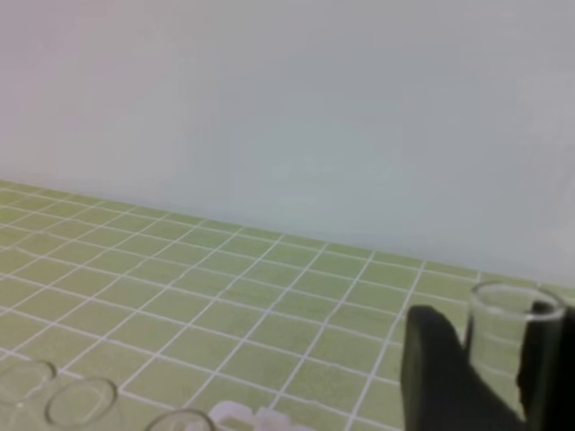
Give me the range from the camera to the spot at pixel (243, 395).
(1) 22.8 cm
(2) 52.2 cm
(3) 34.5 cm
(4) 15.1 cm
(3)
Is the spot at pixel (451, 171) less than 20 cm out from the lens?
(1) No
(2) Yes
(1)
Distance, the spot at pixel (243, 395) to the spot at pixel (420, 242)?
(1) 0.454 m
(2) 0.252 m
(2)
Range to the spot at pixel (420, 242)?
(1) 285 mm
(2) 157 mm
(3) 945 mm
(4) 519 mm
(4)
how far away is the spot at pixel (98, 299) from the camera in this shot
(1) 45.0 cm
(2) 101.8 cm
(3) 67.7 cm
(1)
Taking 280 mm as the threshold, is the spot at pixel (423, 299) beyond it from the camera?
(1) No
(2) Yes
(2)
